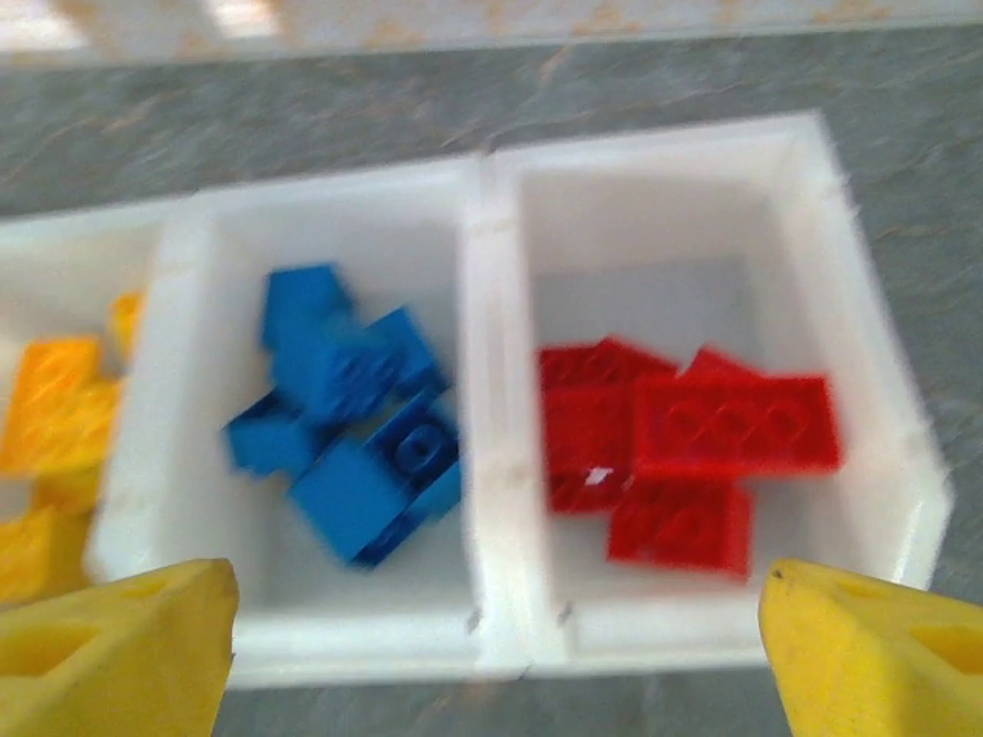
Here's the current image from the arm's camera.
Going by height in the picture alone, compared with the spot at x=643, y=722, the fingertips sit higher.
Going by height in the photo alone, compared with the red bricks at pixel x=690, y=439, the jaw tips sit lower.
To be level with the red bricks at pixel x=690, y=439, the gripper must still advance 9.6 cm.
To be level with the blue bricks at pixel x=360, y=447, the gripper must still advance 12.9 cm.
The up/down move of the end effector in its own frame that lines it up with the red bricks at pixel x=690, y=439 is 3.5 cm down.
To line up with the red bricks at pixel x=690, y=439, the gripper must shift right.
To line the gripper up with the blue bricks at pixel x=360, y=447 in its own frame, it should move 5.4 cm to the left and 6.0 cm down.
